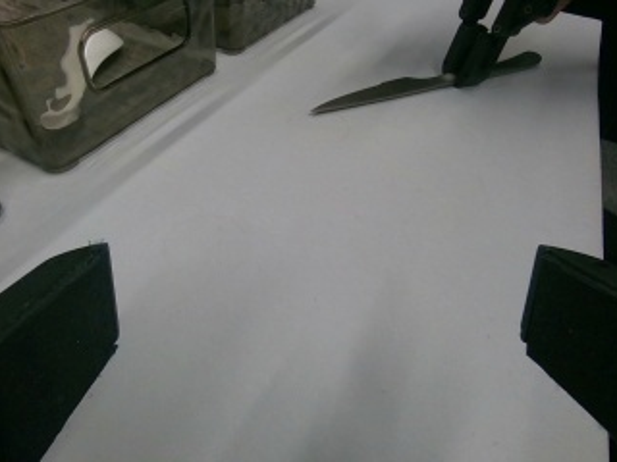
- Please tell me whether point (x=467, y=126) or point (x=616, y=168) is farther from the camera.
- point (x=616, y=168)
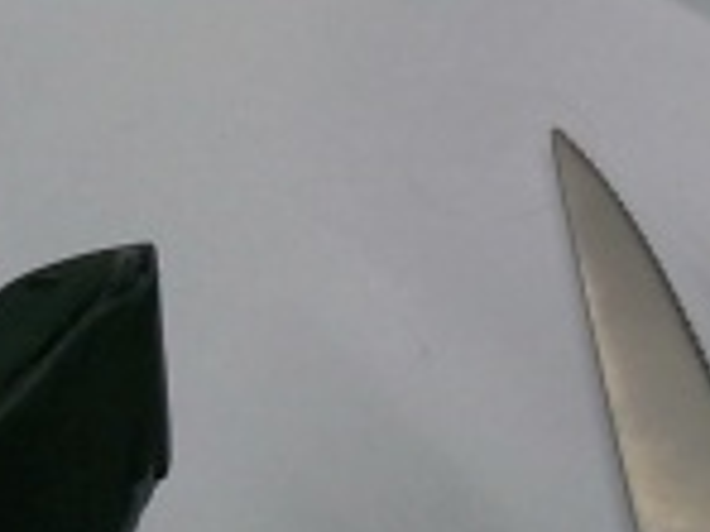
- Please tell me whether point (x=381, y=438) or point (x=98, y=160) is farther from the camera.
- point (x=98, y=160)
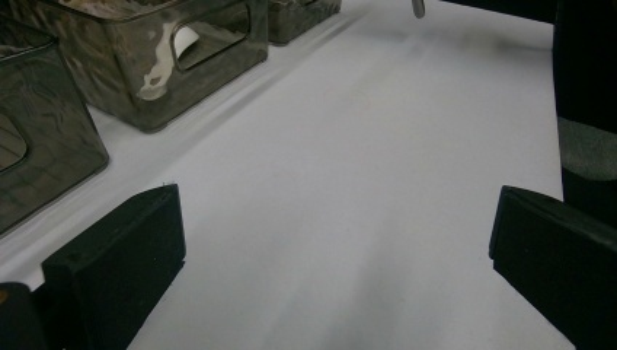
- Please tell me whether point (x=403, y=203) or point (x=255, y=312) is farther from the camera.
- point (x=403, y=203)
